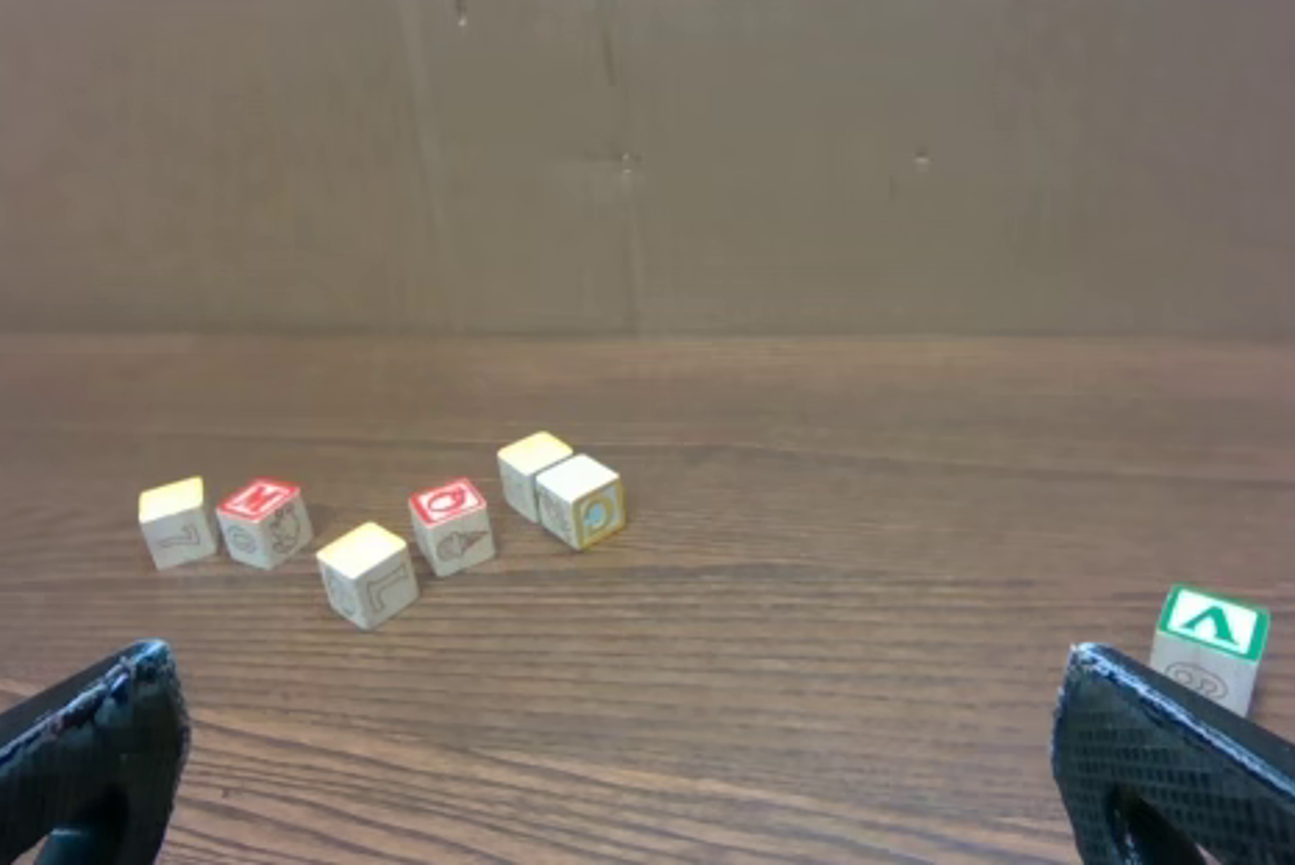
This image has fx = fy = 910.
(1) Checking: how far is the yellow-faced cube at (173, 504) from the pale cube at (582, 507)?
A. 20.7 cm B. 36.2 cm
Solution: A.
(2) Can you estimate how wide the pale cube at (582, 507) actually is?
A. 2.4 cm B. 14.5 cm C. 4.4 cm D. 8.0 cm
Solution: C.
(3) Where along the depth axis is the pale cube at (582, 507), counting from the camera?
A. 42.3 cm B. 20.5 cm C. 87.4 cm D. 180.8 cm
Solution: A.
(4) what depth is the yellow-faced cube at (173, 504) at
A. 6.3 cm B. 12.2 cm C. 44.9 cm D. 23.4 cm
Solution: C.
